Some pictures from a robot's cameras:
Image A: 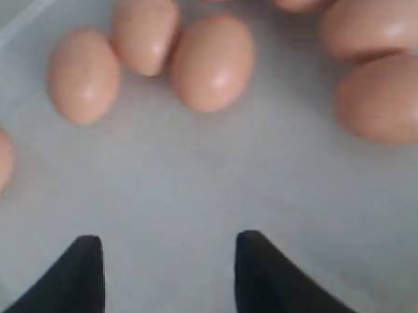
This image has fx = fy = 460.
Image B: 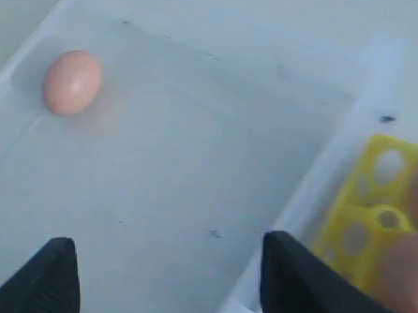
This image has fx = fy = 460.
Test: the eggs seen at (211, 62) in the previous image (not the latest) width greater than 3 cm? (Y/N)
Y
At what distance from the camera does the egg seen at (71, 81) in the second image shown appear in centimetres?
34.8
